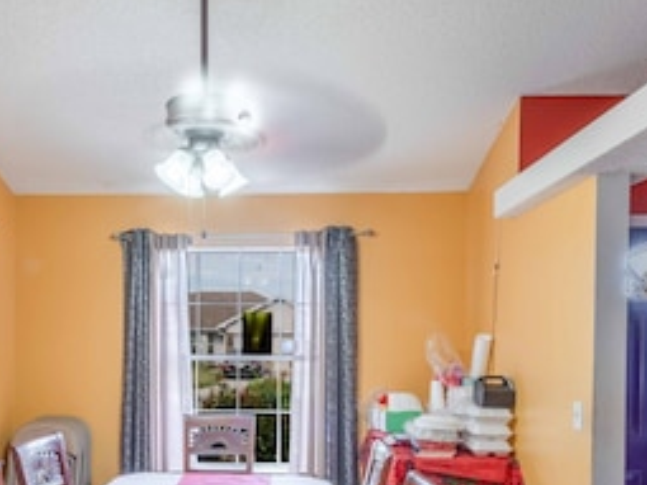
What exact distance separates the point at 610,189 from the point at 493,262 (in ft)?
4.09

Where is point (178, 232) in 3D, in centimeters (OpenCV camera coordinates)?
(-103, -4, 442)

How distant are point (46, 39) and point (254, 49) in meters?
0.96

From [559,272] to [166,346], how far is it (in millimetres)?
2532

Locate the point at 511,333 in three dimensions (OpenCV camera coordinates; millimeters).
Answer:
(992, 528, 3559)

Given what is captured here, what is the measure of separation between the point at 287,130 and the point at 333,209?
896 millimetres

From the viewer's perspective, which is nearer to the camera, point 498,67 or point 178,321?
point 498,67

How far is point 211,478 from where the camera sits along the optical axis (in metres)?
2.86

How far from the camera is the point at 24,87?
3.35 m

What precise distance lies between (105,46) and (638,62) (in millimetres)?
2455

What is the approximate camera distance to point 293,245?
443 centimetres

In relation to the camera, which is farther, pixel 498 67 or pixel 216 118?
pixel 498 67

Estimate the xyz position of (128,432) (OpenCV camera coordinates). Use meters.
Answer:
(-1.35, 1.30, 4.08)

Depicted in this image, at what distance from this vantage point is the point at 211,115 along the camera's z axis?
2119 millimetres

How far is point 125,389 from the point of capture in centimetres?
414

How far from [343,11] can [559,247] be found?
1.39 meters

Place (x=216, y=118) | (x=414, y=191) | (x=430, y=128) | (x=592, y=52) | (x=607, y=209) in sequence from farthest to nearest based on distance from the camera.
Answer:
(x=414, y=191) > (x=430, y=128) > (x=592, y=52) > (x=607, y=209) > (x=216, y=118)

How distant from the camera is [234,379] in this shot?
440 centimetres

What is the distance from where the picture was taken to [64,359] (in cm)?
424

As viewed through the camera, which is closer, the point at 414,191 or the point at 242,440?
the point at 242,440

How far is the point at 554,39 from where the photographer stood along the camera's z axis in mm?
3156

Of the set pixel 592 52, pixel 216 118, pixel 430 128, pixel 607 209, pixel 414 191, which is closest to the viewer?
pixel 216 118

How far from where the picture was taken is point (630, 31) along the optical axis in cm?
310
